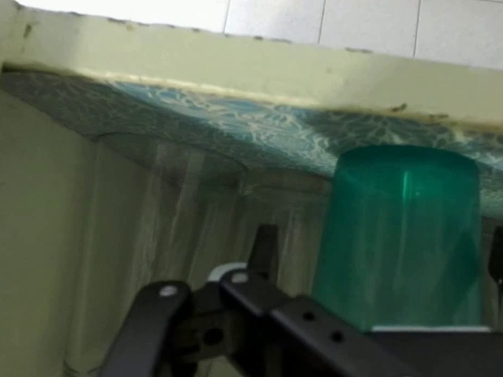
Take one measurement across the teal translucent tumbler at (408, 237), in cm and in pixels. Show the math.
Actual span ~ 6.4 cm
Opposite edges: (322, 237), (479, 237)
Span in the image = 479 - 322 = 157 px
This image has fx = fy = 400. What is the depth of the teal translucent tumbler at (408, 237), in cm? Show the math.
Depth = focal length * actual span / span in the image = 400 * 6.4 / 157 = 16.3 cm
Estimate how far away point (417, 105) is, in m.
0.130
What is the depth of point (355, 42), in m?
0.457
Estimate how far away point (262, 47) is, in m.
0.133
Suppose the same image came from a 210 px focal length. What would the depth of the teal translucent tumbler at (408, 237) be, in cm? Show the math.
Depth = focal length * actual span / span in the image = 210 * 6.4 / 157 = 8.6 cm
